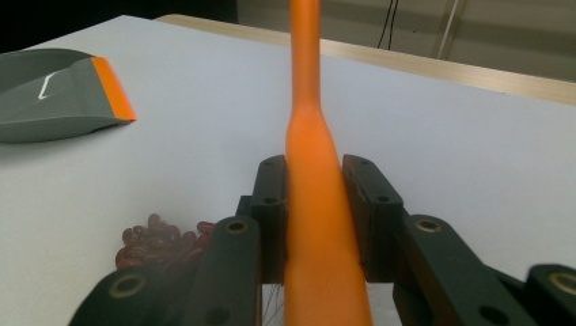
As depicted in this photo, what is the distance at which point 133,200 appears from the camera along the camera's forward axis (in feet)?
0.653

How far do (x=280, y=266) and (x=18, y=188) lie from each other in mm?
236

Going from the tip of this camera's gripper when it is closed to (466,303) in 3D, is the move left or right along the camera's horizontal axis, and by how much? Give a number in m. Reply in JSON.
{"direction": "right", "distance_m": 0.020}

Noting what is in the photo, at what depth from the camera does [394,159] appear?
22.0cm

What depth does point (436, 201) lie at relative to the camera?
0.620ft

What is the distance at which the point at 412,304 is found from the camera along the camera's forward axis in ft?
0.209

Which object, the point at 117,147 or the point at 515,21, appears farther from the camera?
the point at 515,21

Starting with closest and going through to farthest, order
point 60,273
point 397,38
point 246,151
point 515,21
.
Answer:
point 60,273, point 246,151, point 515,21, point 397,38

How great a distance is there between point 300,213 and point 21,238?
0.194 meters

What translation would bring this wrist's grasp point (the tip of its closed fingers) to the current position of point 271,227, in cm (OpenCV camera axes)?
(-1.3, 1.0, -3.5)

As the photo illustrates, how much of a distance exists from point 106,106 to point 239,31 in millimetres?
281

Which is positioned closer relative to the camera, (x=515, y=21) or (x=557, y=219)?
(x=557, y=219)

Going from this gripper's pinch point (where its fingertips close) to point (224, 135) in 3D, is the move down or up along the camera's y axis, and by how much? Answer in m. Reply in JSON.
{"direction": "up", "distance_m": 0.029}

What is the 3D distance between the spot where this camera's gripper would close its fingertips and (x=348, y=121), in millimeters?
158

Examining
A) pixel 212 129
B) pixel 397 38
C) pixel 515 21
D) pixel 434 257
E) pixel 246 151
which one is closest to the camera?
pixel 434 257

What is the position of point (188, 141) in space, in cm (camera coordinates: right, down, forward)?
(-8.2, -1.7, 24.5)

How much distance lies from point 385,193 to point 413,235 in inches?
0.63

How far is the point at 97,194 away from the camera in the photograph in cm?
20.5

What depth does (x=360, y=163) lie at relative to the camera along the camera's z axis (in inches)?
3.96

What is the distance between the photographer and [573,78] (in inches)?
43.08

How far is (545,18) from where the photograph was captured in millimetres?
1045

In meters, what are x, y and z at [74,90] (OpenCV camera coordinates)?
(-0.229, -0.077, 0.315)

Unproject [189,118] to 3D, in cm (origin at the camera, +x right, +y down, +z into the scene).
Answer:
(-9.0, -4.0, 27.0)

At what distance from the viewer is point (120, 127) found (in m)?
0.266

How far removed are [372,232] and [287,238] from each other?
0.023m

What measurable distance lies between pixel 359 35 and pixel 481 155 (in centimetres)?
127.7

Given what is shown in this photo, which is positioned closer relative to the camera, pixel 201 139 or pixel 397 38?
pixel 201 139
